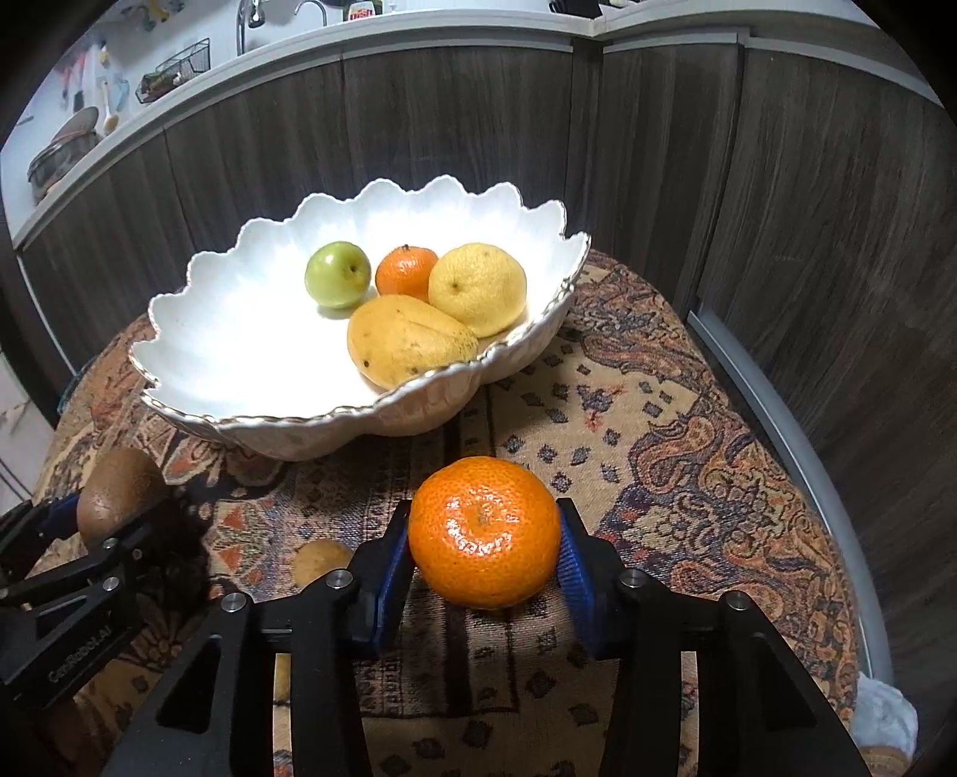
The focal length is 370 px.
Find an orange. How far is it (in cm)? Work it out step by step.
Location: (483, 522)
Edges: (408, 533), (560, 533)
Size in pixels = 560 - 408 = 152 px
Physical size: about 4.1 cm
Distance from the camera = focal length * physical size / size in pixels = 370 * 4.1 / 152 = 10.0 cm
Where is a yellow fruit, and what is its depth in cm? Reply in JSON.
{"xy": [477, 284], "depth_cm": 17.6}
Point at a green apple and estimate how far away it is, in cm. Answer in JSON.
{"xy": [337, 271], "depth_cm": 21.7}
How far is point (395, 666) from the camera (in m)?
0.107
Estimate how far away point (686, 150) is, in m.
0.295
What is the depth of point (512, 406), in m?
0.190
